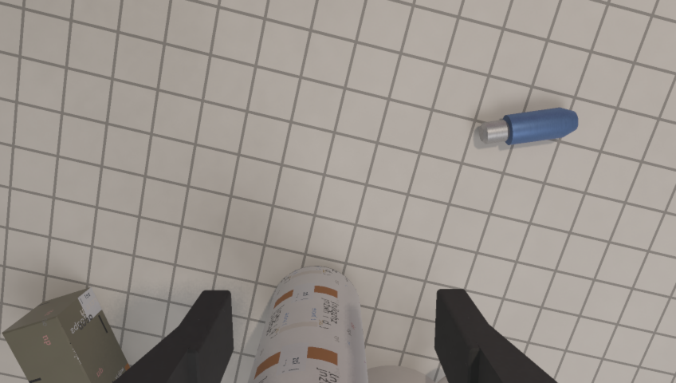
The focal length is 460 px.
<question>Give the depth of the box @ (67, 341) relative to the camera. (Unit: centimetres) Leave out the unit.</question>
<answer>24.4</answer>
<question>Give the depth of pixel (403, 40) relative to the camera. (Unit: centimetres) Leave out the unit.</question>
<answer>24.3</answer>
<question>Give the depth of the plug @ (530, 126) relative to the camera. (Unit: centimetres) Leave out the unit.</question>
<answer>23.8</answer>
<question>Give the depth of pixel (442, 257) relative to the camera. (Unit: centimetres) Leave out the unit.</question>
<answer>27.2</answer>
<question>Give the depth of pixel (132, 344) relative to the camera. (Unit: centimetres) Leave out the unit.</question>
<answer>28.5</answer>
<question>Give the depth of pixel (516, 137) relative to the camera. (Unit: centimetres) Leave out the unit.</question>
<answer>24.0</answer>
